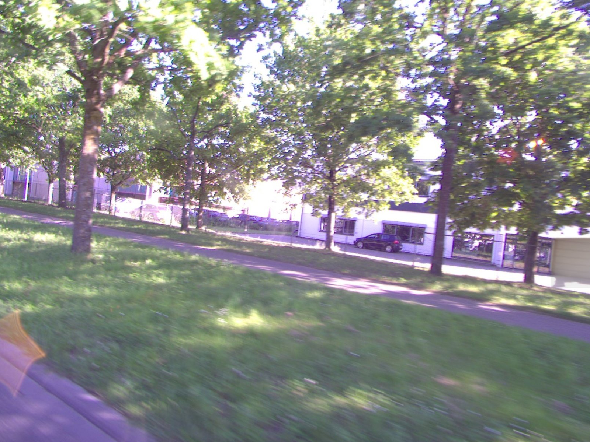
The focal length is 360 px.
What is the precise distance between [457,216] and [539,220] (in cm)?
319

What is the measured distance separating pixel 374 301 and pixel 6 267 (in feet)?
20.5

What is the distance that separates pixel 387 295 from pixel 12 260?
24.4 feet

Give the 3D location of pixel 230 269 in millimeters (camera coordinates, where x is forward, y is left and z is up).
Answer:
(8640, 1507, -1102)

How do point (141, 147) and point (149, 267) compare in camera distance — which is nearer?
point (149, 267)

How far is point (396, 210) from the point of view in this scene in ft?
103

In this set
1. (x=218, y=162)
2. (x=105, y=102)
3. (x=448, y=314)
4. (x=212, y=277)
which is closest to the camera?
(x=448, y=314)

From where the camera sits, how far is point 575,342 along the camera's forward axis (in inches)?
202

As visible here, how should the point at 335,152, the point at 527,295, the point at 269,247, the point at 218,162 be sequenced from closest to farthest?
the point at 527,295
the point at 335,152
the point at 269,247
the point at 218,162

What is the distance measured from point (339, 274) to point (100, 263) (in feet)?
19.2

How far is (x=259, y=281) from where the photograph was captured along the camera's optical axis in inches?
306

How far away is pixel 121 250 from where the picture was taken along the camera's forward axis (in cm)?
962

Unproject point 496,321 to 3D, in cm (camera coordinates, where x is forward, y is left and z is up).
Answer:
(610, -351, -168)

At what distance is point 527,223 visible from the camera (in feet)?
41.2

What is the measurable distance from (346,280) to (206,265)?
3542 millimetres

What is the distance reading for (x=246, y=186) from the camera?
79.8ft

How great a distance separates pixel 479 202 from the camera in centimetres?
1389

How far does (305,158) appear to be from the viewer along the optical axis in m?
19.1

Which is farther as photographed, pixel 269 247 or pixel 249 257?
pixel 269 247

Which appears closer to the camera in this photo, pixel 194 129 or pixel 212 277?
pixel 212 277

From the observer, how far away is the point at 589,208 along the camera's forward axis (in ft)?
36.2

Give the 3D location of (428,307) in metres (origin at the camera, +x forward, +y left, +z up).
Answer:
(6.43, -2.43, -1.51)

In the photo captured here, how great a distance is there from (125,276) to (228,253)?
19.0 ft
